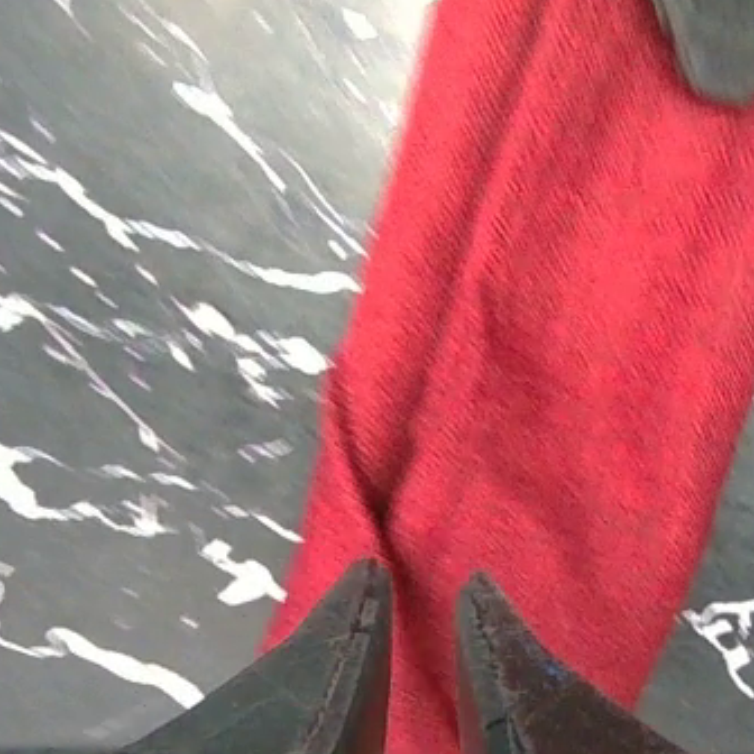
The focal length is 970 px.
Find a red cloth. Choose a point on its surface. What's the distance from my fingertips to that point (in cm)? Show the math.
Where the fingertips would meet: pixel (417, 581), depth ~ 14.9 cm
Red cloth: pixel (600, 214), depth ~ 18.4 cm
Ahead = object depth - fingertip depth = 18.4 - 14.9 = 3.5 cm
Right of the fingertips ~ 3.4 cm
Down from the fingertips ~ -6.5 cm
Distance = sqrt(ahead**2 + right**2 + down**2) = sqrt(3.5**2 + 3.4**2 + (-6.5)**2) = 8.1 cm
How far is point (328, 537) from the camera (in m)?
0.20
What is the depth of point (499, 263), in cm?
18.4
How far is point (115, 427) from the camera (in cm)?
22.6
